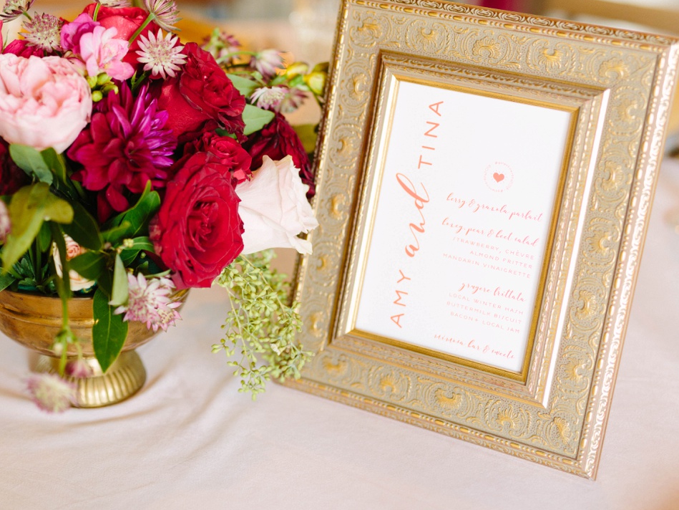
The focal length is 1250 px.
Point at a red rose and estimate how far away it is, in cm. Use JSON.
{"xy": [198, 223], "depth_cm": 71.2}
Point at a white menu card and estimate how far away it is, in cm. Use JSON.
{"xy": [463, 223], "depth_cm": 80.9}
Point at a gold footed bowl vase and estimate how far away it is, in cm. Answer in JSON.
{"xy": [46, 326], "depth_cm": 78.1}
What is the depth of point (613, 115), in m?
0.766
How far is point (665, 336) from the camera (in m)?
0.921
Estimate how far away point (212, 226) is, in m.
0.722
